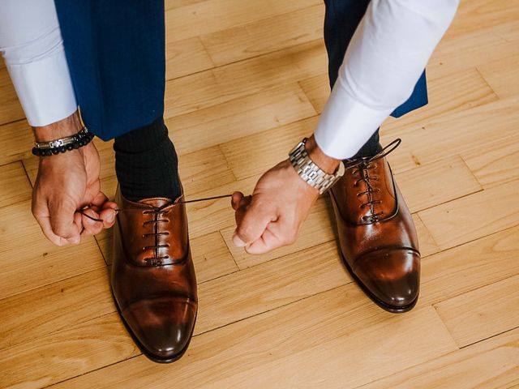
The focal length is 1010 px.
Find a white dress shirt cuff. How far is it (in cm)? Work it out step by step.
Location: (346, 124)
Edges: (323, 152), (363, 104)
Size in pixels = √((363 − 323)² + (152 − 104)²) = 62 px
Physical size ≈ 6.8 cm
Distance = focal length × physical size ÷ size in pixels = 1010 × 6.8 ÷ 62 = 110.8 cm
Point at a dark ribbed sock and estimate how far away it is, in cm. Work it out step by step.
Location: (147, 163)
Edges: (142, 127), (152, 196)
Size in pixels = √((152 − 142)² + (196 − 127)²) = 70 px
Physical size ≈ 8.8 cm
Distance = focal length × physical size ÷ size in pixels = 1010 × 8.8 ÷ 70 = 127.0 cm
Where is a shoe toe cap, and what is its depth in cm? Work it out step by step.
Location: (162, 325)
Edges: (124, 318), (192, 330)
Size in pixels = √((192 − 124)² + (330 − 318)²) = 69 px
Physical size ≈ 8.7 cm
Distance = focal length × physical size ÷ size in pixels = 1010 × 8.7 ÷ 69 = 127.3 cm
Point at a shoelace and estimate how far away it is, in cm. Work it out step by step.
Location: (155, 222)
Edges: (90, 219), (231, 194)
Size in pixels = √((231 − 90)² + (219 − 194)²) = 143 px
Physical size ≈ 18.3 cm
Distance = focal length × physical size ÷ size in pixels = 1010 × 18.3 ÷ 143 = 129.3 cm
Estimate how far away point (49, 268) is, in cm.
135.8
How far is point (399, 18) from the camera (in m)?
1.008
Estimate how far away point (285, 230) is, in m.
1.161
